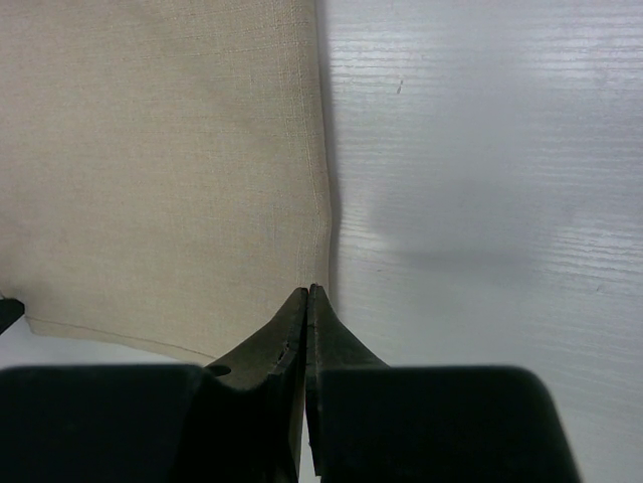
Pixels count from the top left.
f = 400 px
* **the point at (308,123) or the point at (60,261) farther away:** point at (60,261)
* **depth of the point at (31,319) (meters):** 0.314
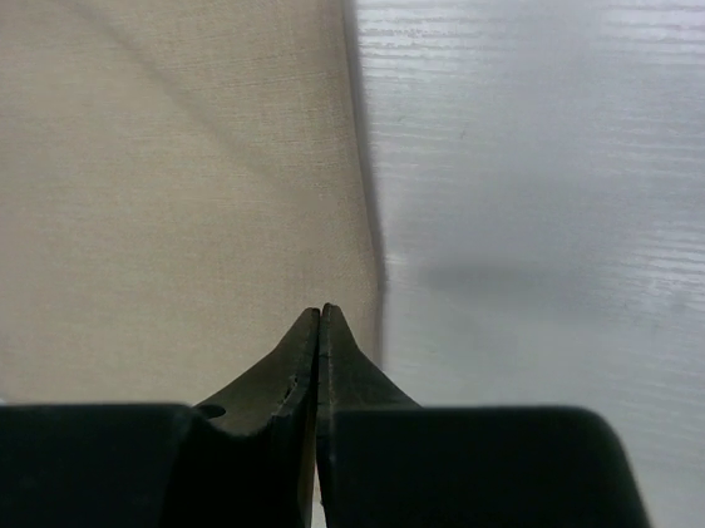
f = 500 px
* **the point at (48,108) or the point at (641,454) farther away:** point at (48,108)
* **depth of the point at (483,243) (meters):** 0.161
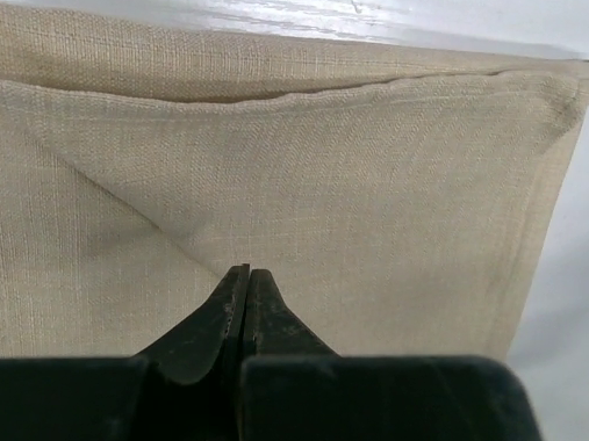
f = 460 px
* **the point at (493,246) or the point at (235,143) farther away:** point at (493,246)
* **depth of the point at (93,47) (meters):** 0.132
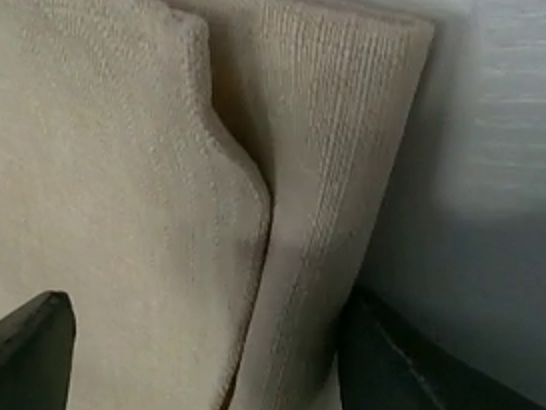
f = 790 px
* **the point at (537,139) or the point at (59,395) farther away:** point at (59,395)
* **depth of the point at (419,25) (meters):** 0.110
